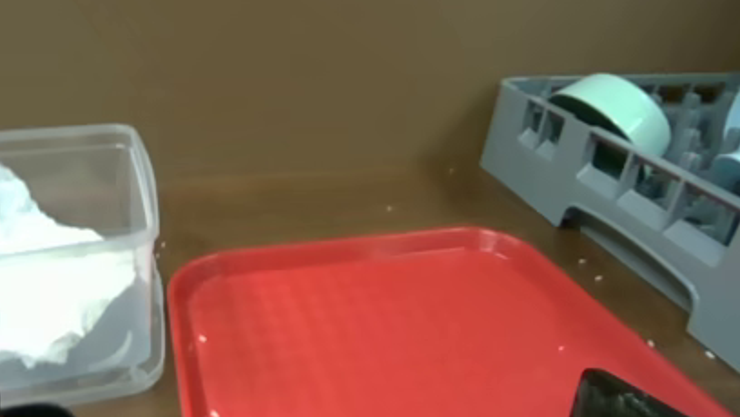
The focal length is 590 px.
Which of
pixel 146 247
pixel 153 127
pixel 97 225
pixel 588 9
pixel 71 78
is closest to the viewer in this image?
pixel 146 247

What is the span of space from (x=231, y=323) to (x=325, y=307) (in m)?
0.07

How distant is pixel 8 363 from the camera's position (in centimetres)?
30.8

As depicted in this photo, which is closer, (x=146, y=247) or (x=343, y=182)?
(x=146, y=247)

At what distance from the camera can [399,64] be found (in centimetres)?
63.8

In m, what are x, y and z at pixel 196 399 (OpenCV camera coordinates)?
(-0.101, 0.112, 0.336)

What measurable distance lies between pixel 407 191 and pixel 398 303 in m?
0.20

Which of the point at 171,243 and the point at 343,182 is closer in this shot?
the point at 171,243

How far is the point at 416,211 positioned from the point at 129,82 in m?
0.31

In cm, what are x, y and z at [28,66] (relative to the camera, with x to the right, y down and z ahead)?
(-31.4, -13.1, 50.0)

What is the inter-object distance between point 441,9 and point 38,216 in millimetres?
441

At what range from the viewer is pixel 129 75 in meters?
0.54

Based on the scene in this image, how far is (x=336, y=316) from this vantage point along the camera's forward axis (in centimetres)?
42.7

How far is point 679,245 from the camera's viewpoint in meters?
0.47

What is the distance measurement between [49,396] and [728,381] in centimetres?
42.7

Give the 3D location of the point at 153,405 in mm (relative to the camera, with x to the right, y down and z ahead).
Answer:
(-127, 116, 334)

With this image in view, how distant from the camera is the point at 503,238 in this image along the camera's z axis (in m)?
0.53

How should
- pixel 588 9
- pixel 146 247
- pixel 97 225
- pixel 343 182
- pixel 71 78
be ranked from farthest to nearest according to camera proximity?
pixel 588 9 > pixel 343 182 > pixel 71 78 > pixel 97 225 > pixel 146 247

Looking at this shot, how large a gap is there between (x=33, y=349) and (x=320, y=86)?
39.4cm

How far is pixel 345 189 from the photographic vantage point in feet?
2.03

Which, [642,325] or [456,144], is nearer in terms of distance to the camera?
[642,325]

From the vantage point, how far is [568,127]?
1.888 feet

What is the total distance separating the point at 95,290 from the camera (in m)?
0.30
